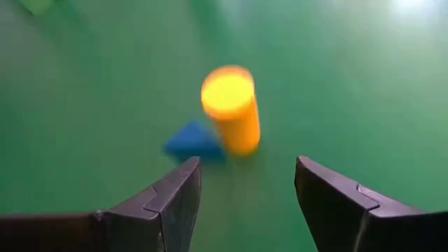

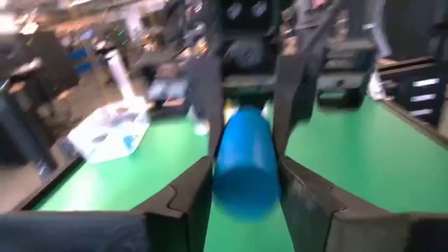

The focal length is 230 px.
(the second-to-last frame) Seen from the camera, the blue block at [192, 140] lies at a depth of 152 mm.
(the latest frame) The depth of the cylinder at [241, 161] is 89 mm.
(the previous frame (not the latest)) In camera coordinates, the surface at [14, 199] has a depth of 192 mm.
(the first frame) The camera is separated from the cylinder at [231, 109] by 120 mm.
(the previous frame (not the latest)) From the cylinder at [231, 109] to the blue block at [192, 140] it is 45 mm.
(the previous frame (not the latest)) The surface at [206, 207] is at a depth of 160 mm.
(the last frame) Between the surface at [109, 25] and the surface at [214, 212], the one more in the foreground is the surface at [214, 212].
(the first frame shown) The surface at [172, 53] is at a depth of 230 mm.
